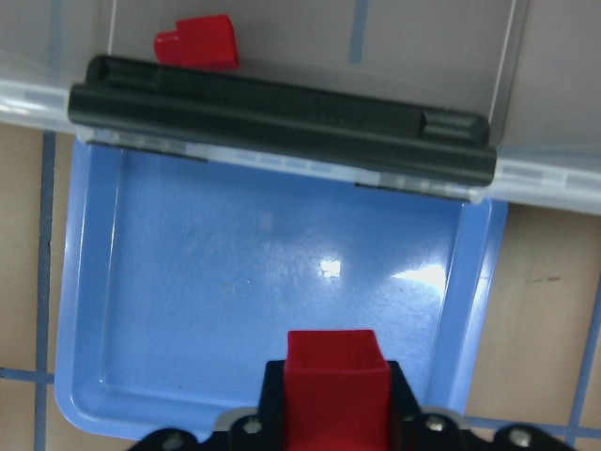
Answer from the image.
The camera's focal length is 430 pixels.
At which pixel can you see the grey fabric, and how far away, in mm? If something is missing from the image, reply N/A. N/A
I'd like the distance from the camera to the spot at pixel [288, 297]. Around 366 millimeters
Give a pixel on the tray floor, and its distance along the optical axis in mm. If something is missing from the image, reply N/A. [263, 281], 364 millimeters
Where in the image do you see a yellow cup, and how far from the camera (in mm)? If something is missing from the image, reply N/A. N/A
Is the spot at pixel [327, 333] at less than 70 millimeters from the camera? No
